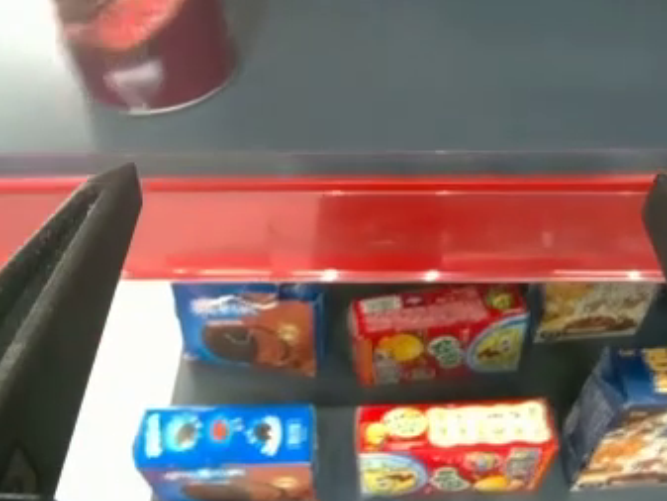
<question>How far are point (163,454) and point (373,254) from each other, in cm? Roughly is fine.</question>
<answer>The distance is about 33cm.</answer>
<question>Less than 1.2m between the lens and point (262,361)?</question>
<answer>yes</answer>
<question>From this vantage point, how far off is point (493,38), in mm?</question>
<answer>279mm from the camera.</answer>
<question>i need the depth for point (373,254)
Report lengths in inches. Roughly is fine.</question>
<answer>10in.</answer>
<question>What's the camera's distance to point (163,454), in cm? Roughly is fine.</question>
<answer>Estimated at 50cm.</answer>
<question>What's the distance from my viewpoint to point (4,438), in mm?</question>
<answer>About 78mm from the camera.</answer>
